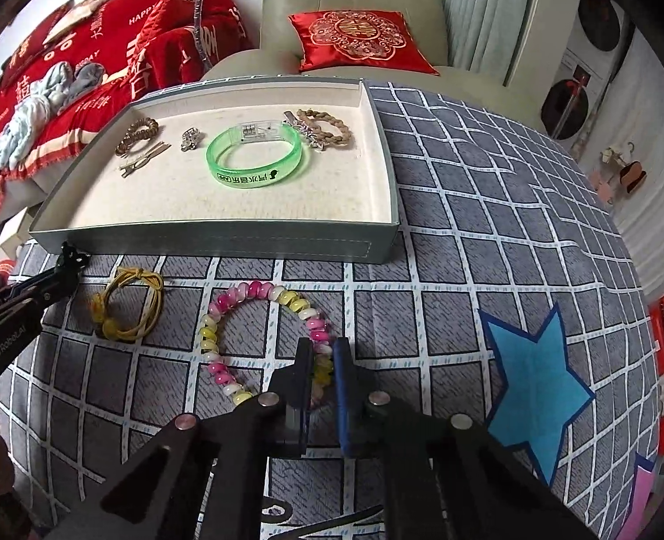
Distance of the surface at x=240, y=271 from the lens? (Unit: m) 0.15 m
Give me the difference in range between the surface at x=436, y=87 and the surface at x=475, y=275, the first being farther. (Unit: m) 0.40 m
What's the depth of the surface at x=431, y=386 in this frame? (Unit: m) 0.12 m
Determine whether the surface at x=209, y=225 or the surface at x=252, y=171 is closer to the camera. The surface at x=209, y=225
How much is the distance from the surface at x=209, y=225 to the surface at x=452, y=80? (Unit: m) 0.86 m
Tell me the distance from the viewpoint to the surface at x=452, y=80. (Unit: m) 0.62 m
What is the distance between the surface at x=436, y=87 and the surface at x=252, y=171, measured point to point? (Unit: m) 0.67 m
